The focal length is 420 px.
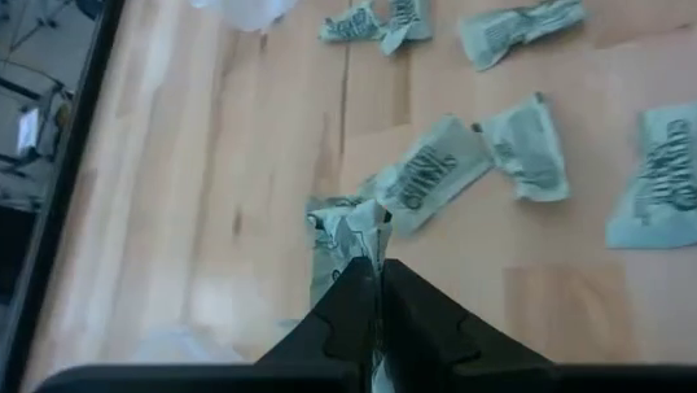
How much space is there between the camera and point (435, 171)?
19.7 cm

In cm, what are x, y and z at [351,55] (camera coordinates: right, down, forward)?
(0.2, -8.9, 26.6)

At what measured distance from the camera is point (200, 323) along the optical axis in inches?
10.68

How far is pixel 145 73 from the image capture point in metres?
0.427

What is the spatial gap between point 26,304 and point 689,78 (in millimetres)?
528

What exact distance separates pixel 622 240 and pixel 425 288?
0.109 m

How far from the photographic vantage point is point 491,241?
0.183m

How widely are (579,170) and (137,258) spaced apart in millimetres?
318

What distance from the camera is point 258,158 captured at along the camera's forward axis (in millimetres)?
287

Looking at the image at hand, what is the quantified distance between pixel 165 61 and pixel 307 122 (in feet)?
0.741

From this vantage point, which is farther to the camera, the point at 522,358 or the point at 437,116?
the point at 437,116

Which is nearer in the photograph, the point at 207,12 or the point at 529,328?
the point at 529,328

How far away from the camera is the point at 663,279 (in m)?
0.146

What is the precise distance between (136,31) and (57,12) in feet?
10.526

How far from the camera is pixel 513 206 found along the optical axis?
182mm

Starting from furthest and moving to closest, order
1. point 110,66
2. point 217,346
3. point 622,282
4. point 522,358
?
point 110,66 > point 217,346 > point 622,282 > point 522,358

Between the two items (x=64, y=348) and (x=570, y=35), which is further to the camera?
(x=64, y=348)

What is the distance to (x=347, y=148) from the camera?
0.805ft

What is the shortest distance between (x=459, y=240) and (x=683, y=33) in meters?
0.119

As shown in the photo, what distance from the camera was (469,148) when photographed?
0.646ft

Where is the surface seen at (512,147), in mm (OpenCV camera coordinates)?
(71, -21, 183)

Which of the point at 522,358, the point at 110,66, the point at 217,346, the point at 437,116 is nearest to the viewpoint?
the point at 522,358

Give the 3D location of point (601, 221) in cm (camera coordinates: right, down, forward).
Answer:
(9.7, 0.9, 16.2)
